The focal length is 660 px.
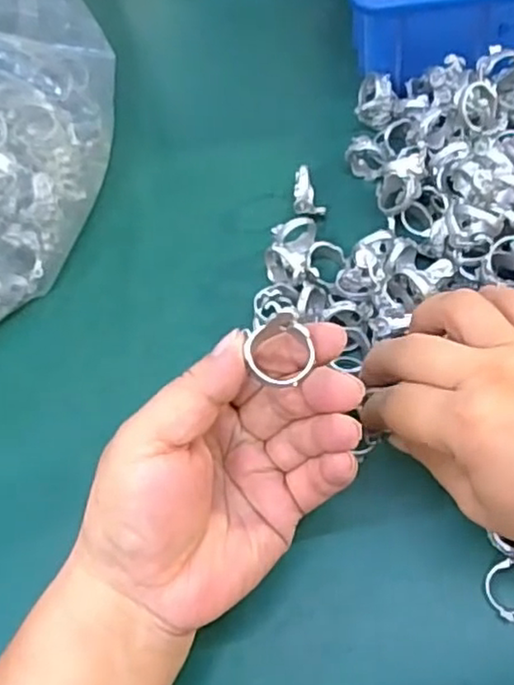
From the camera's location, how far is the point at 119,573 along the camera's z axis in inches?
8.93

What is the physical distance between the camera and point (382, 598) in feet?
0.91

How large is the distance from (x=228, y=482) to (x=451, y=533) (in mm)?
107

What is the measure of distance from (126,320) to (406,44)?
0.716 feet

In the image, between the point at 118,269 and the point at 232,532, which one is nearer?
the point at 232,532

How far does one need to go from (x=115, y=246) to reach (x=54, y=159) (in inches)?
2.23

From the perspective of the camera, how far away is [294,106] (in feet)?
1.39

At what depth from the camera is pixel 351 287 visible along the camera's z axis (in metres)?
0.33

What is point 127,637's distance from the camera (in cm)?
22.9

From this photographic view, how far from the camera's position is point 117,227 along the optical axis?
0.39 meters

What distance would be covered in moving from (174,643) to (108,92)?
334mm

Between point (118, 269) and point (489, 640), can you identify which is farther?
point (118, 269)

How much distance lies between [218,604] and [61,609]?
53 mm

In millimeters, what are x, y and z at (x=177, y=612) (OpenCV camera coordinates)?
(-27, 96, 230)

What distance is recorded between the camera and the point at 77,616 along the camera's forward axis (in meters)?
0.23

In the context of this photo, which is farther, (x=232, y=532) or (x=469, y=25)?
(x=469, y=25)

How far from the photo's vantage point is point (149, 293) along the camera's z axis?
37.7cm

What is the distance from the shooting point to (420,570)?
0.28m

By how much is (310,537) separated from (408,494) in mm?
50

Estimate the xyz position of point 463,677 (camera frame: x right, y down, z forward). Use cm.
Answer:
(8.7, 14.2, 25.7)

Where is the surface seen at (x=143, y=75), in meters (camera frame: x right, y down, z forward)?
(-0.068, -0.167, 0.449)
